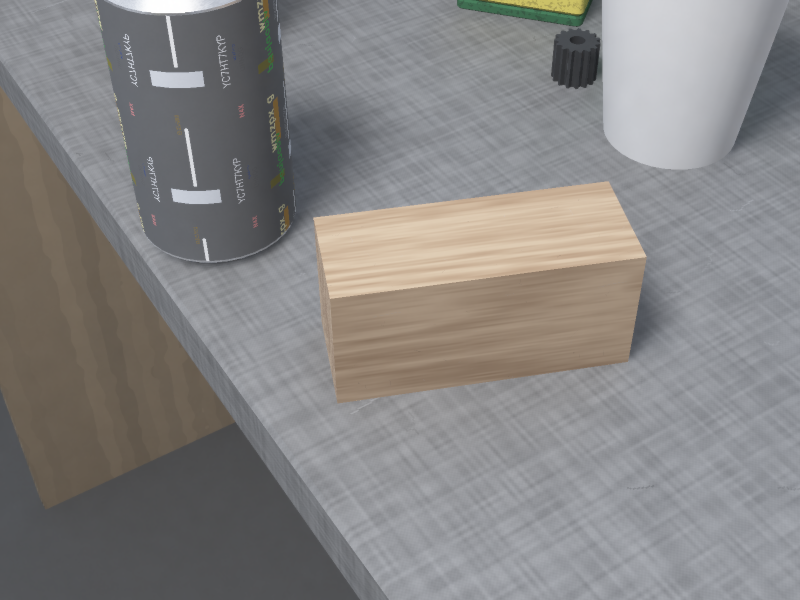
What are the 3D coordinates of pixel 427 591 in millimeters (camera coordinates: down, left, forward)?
(92, -9, 374)

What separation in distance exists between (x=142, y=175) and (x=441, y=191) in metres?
0.13

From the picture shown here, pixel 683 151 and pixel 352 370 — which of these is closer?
pixel 352 370

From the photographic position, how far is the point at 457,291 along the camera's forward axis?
403 millimetres

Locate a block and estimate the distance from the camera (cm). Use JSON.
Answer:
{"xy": [477, 290], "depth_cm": 40.5}

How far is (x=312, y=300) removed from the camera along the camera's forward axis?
1.545ft

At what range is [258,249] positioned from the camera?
485 mm

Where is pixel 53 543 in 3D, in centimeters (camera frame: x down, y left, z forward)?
(30.5, 43.4, 148.1)

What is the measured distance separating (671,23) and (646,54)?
20 millimetres

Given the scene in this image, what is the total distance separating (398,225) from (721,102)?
0.17 metres

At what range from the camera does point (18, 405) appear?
1388 millimetres

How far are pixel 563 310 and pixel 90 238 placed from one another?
3.185 feet

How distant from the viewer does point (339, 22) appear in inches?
24.62

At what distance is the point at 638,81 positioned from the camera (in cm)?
50.3

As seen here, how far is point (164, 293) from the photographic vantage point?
48.4cm

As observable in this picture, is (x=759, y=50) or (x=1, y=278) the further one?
(x=1, y=278)

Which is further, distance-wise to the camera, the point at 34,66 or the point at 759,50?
the point at 34,66

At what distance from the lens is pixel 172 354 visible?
147.8cm
